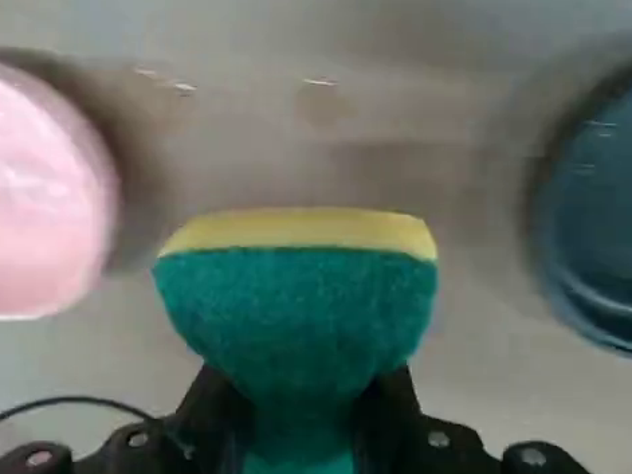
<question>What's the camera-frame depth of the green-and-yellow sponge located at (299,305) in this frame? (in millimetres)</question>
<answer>119 millimetres.</answer>
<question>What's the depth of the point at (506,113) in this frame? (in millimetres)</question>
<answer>239 millimetres.</answer>
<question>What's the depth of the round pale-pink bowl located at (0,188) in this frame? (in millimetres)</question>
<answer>274 millimetres.</answer>
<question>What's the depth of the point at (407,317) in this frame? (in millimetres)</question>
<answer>121 millimetres.</answer>
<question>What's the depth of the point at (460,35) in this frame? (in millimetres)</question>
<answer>225 millimetres.</answer>
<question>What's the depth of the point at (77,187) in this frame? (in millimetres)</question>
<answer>265 millimetres.</answer>
